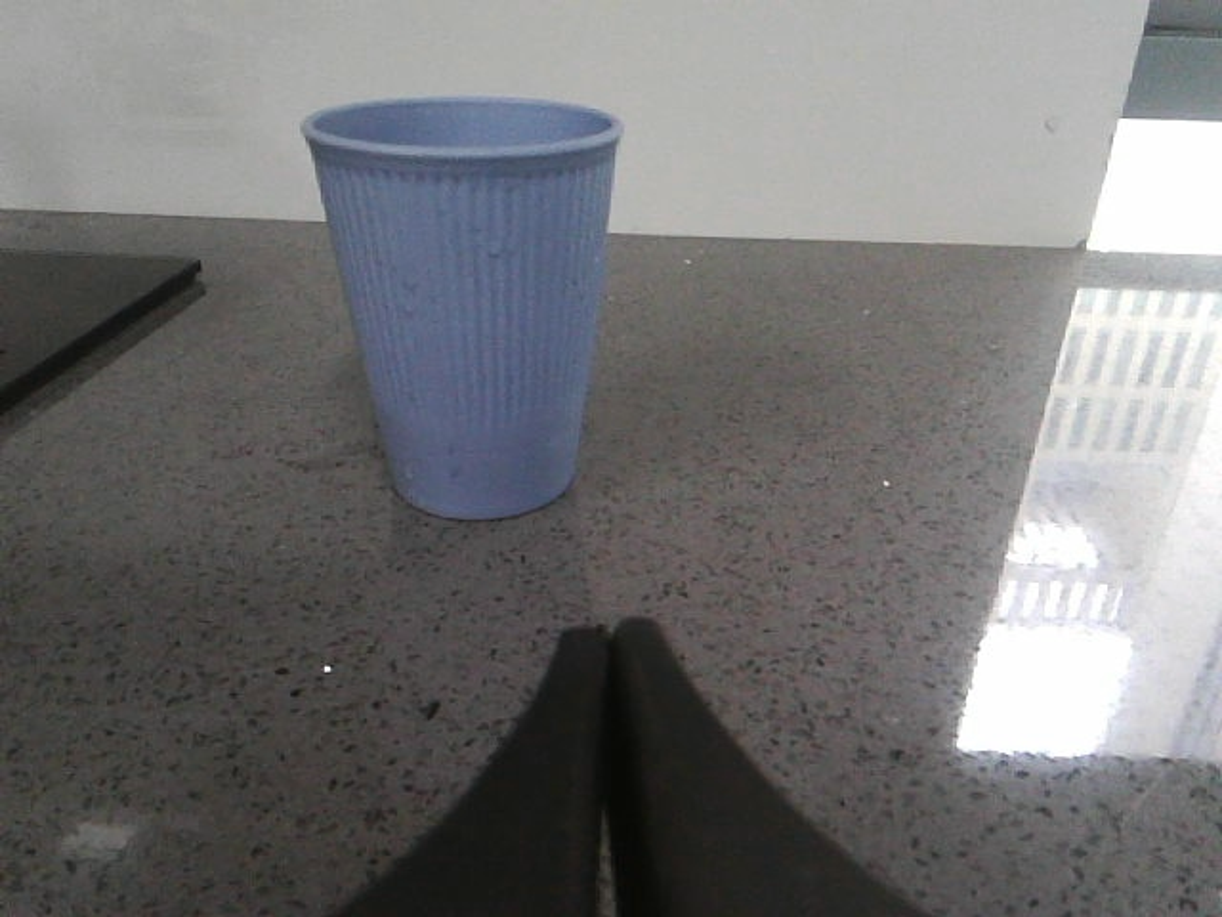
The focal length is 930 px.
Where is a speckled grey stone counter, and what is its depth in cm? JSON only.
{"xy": [821, 554], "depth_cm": 26.2}
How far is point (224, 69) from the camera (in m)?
0.523
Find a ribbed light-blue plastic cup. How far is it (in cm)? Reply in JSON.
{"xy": [472, 308], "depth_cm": 23.3}
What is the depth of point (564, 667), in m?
0.096
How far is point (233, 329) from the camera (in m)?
0.407
